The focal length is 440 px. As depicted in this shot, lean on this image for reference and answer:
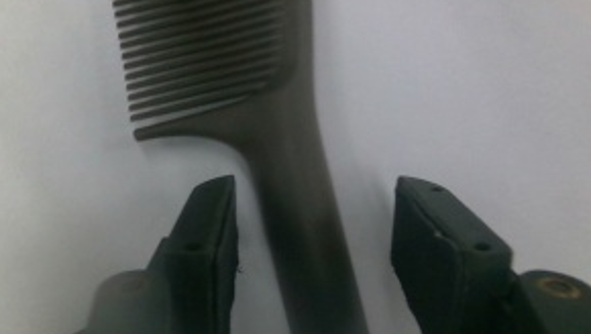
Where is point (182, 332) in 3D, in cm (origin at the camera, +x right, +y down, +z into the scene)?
(-1.8, 2.7, 7.0)

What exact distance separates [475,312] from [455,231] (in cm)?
1.3

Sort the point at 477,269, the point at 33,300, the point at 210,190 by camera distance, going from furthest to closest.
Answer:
1. the point at 33,300
2. the point at 210,190
3. the point at 477,269

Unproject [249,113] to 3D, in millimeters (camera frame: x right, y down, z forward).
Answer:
(-12, -14, 114)

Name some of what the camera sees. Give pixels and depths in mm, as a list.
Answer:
- black comb (253, 92): 114 mm

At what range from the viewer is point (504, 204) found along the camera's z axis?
0.403 ft

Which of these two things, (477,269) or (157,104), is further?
(157,104)

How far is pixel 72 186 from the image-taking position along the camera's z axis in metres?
0.115

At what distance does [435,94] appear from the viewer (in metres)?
0.122

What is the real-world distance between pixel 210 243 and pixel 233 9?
0.068 m

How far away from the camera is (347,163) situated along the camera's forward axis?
12.0 centimetres

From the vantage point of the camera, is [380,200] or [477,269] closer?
[477,269]

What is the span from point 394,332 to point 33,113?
113 millimetres

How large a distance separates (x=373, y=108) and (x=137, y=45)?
6.5 cm

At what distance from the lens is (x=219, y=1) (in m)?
0.115

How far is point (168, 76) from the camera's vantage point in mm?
115

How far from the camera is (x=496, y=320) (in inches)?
2.77

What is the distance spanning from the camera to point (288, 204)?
96mm
